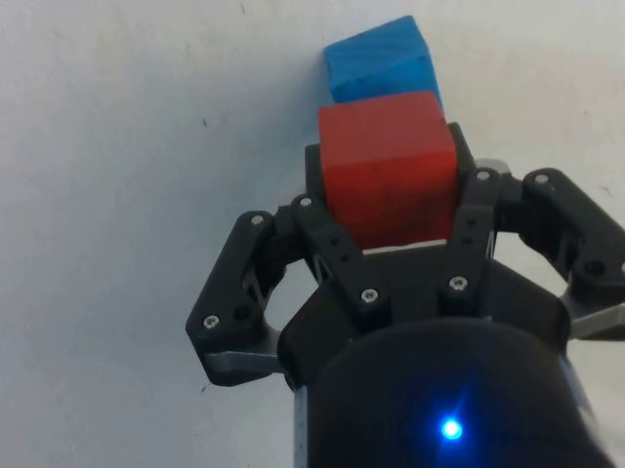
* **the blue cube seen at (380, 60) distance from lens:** 11.1 inches
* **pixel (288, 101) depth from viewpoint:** 13.3 inches
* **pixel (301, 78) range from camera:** 12.9 inches
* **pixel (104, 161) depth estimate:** 14.1 inches
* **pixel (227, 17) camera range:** 12.1 inches
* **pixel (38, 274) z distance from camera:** 16.2 inches
